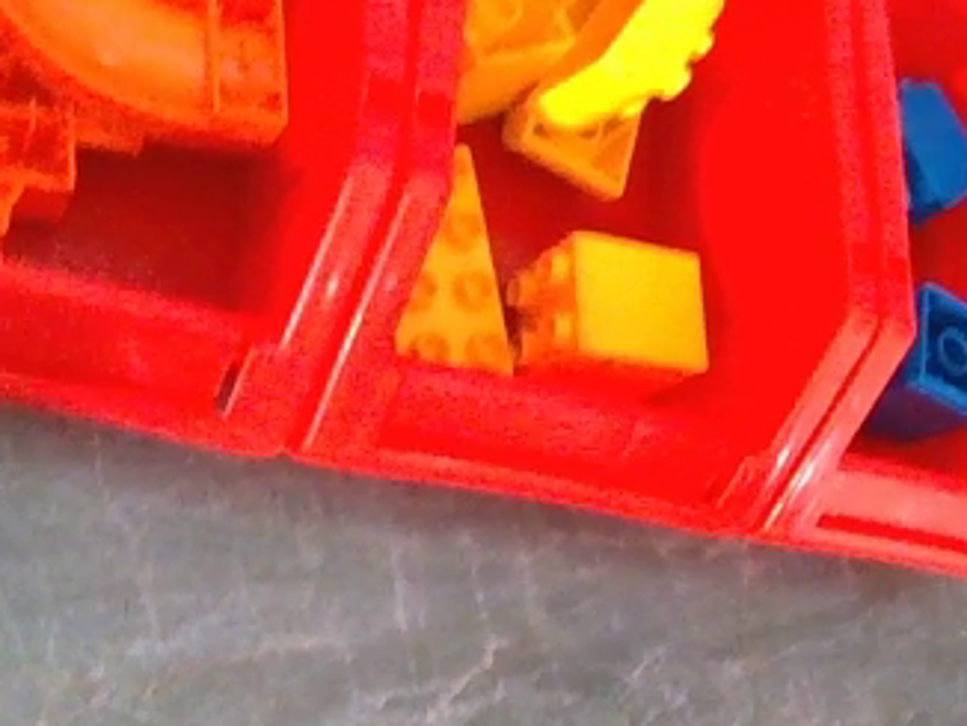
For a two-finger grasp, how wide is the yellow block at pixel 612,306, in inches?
1.4 in.
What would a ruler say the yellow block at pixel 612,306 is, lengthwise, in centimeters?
5.0 cm.
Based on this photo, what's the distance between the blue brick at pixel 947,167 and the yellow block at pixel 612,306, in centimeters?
15.4 cm.
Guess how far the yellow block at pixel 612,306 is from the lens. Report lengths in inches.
11.3 in.
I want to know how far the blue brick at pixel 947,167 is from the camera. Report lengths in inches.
14.9 in.
